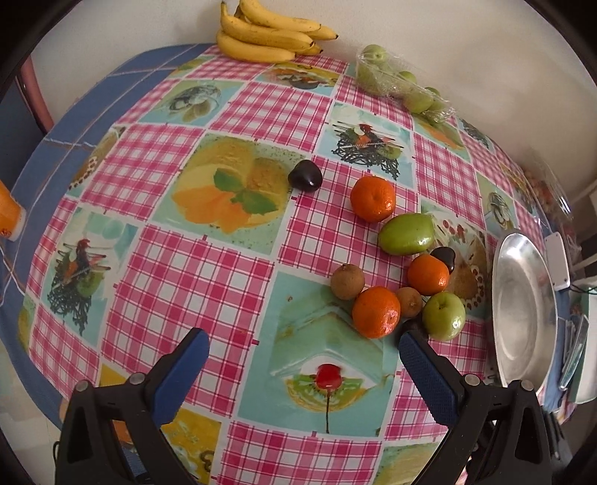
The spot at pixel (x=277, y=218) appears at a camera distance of 19.1 cm.
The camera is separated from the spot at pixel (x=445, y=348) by 17.8 cm.
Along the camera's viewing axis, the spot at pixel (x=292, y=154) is 21.7 cm out.
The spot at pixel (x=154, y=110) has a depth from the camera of 21.7 cm.
